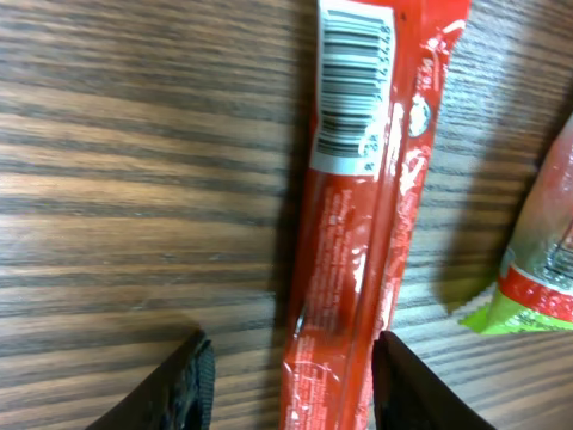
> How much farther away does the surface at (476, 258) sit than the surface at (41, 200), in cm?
5.7cm.
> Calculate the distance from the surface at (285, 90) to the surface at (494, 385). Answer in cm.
17.1cm.
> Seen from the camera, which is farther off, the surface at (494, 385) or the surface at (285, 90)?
The surface at (494, 385).
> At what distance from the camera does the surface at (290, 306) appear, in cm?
9.7cm.
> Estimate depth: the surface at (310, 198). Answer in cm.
8.6cm.
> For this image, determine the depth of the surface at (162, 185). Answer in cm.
7.7cm.
